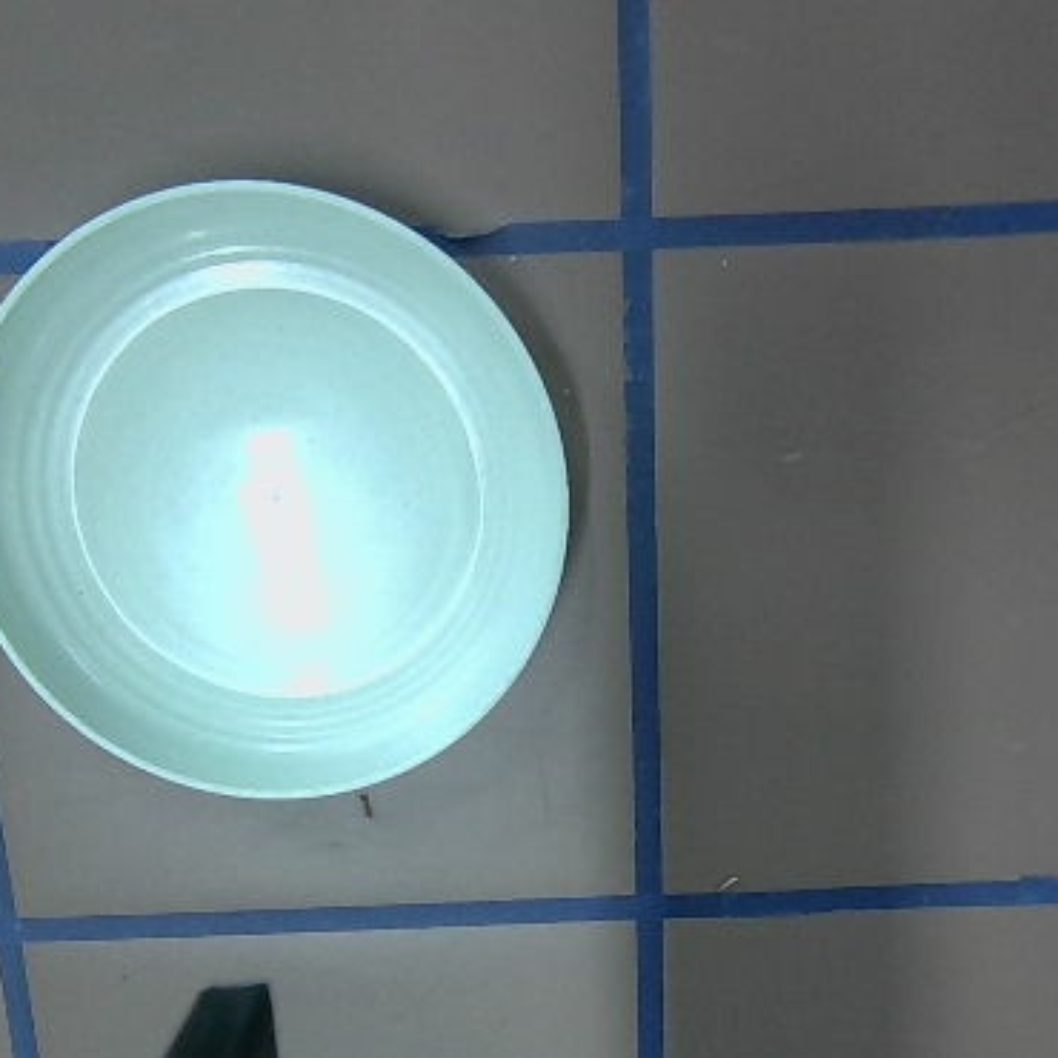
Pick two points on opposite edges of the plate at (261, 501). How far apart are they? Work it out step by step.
Actual size ≈ 19.6 cm
Opposite edges: (260, 184), (260, 796)
Size in pixels = 796 - 184 = 612 px
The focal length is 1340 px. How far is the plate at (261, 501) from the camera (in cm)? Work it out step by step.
Distance from the camera = focal length × actual size / size in pixels = 1340 × 19.6 / 612 = 42.9 cm
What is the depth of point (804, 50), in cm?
41.6
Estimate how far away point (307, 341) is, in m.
0.430
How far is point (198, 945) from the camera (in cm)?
49.6
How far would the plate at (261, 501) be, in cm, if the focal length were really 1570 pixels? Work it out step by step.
Distance from the camera = focal length × actual size / size in pixels = 1570 × 19.6 / 612 = 50.3 cm
